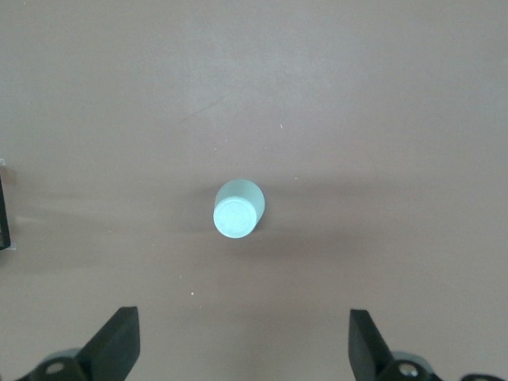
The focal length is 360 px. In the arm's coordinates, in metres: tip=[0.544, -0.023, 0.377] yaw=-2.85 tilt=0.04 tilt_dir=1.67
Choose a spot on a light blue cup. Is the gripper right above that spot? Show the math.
Light blue cup: pixel (239, 207)
Spot straight below the gripper: (263, 188)
Error right in the picture ≈ -0.030 m
Error up in the picture ≈ -0.010 m
Picture right, in the arm's axes = (cos(yaw), sin(yaw)) = (cos(-2.85), sin(-2.85)) = (-0.958, -0.287)
Picture up, in the arm's axes = (-sin(yaw), cos(yaw)) = (0.287, -0.958)
Move = error right × picture right + error up × picture up = -0.030 × (-0.958, -0.287) + (-0.010) × (0.287, -0.958) = (0.026, 0.018) m
Target = tip + move = (0.544, -0.023) + (0.026, 0.018) = (0.570, -0.005) m
Length of the move = √(0.026² + 0.018²) = 0.032 m
Lined up (within 0.02 m)? 0.032 ≥ 0.02, so no
